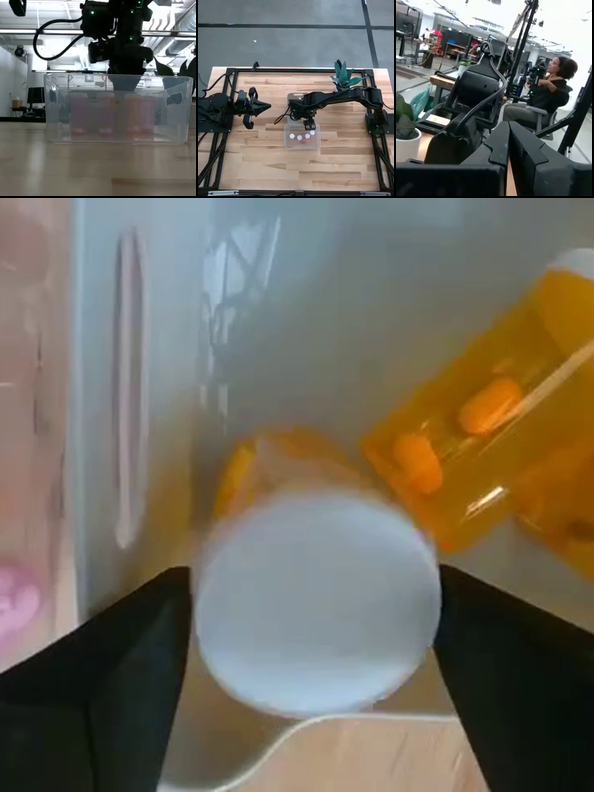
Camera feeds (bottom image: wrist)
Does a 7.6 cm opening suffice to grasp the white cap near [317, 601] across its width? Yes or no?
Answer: yes
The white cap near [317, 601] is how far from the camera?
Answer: Looks like 8.8 cm.
